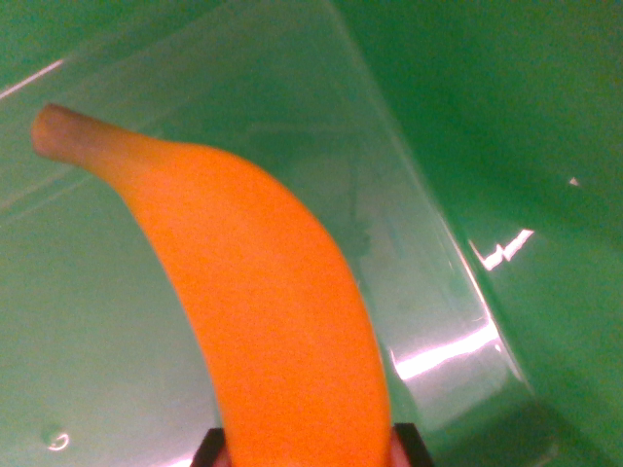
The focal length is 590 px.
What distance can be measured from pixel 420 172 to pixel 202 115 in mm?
82

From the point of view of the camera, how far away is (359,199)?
0.223m

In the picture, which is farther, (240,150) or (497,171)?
(240,150)

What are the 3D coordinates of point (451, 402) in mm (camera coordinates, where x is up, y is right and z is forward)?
(-66, 55, 243)

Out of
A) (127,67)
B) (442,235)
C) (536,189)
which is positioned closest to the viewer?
(536,189)

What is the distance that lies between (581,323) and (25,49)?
0.199m

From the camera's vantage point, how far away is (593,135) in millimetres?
134

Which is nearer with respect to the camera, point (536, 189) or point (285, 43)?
point (536, 189)

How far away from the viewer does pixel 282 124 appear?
0.214 m

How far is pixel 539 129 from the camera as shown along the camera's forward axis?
0.150 m

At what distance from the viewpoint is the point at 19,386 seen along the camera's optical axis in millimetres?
219

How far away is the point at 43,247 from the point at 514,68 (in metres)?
0.165

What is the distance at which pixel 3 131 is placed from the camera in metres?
0.203

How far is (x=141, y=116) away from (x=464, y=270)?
0.439 feet

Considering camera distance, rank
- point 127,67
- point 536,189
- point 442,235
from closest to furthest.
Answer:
point 536,189 → point 127,67 → point 442,235

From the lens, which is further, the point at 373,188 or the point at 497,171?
the point at 373,188

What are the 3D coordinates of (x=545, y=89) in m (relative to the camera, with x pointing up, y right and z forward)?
(0.035, 0.054, 0.140)

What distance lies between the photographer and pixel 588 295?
0.173m

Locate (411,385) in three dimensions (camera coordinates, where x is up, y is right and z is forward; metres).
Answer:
(-0.058, 0.038, 0.239)

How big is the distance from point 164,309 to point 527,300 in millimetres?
131

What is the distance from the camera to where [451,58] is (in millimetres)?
169

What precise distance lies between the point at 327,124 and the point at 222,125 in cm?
3.8

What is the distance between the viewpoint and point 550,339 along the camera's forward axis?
21.2 cm
